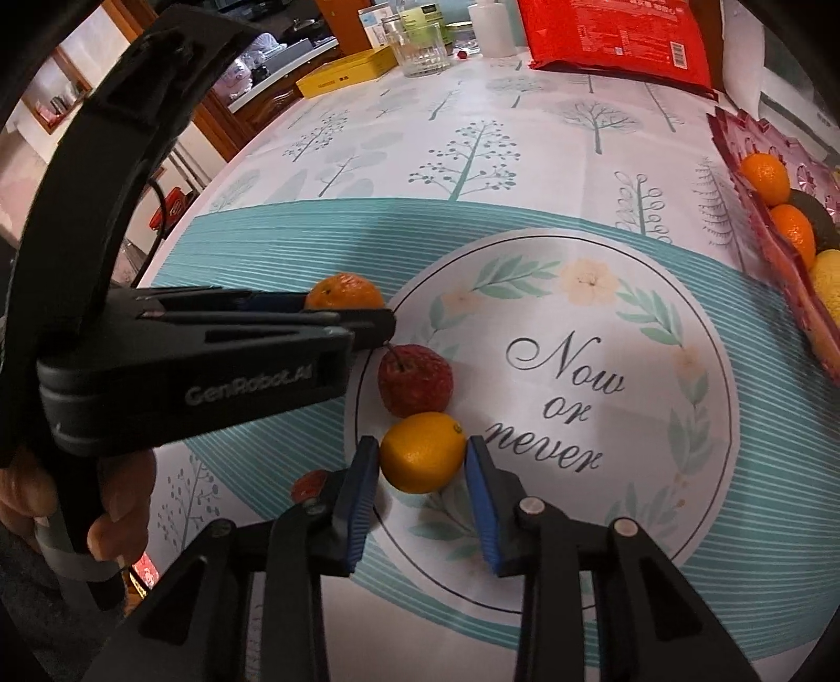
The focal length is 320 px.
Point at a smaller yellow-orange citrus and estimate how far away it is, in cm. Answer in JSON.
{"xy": [422, 450], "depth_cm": 10.8}
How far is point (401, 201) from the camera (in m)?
0.213
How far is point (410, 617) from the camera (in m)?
0.112
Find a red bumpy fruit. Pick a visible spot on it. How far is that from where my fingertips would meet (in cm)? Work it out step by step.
Where the fingertips would meet: at (424, 449), depth ~ 12.9 cm
Red bumpy fruit: at (414, 378), depth ~ 12.8 cm
Ahead = object depth - fingertip depth = 12.8 - 12.9 = -0.1 cm
Right of the fingertips ~ -0.4 cm
Down from the fingertips ~ -3.0 cm
Total distance = sqrt(ahead**2 + right**2 + down**2) = sqrt((-0.1)**2 + (-0.4)**2 + (-3.0)**2) = 3.0 cm
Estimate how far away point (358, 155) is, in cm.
26.3
